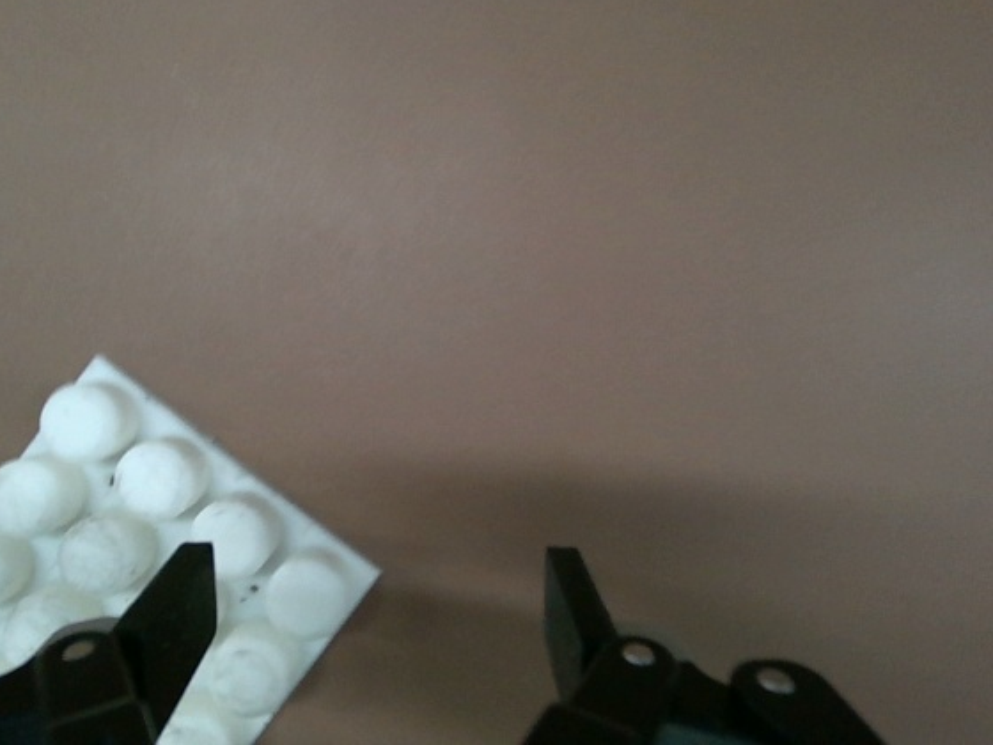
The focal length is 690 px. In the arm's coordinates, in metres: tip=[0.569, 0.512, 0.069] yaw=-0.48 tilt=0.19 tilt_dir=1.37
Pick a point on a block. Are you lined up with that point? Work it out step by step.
Block: pixel (116, 483)
Going straight down, the gripper lands at: (409, 507)
Offset right in the image: about -0.102 m
Offset up in the image: about 0.010 m
Image right, in the arm's axes = (cos(yaw), sin(yaw)) = (cos(-0.48), sin(-0.48)) = (0.887, -0.462)
Image up, in the arm's axes = (-sin(yaw), cos(yaw)) = (0.462, 0.887)
Move = offset right * image right + offset up * image up = -0.102 * (0.887, -0.462) + 0.010 * (0.462, 0.887) = (-0.086, 0.056) m
Goal = tip + move = (0.569, 0.512) + (-0.086, 0.056) = (0.483, 0.568) m
Distance to move = sqrt((-0.086)^2 + 0.056^2) = 0.103 m
Lined up (within 0.02 m)? 0.103 >= 0.02, so no
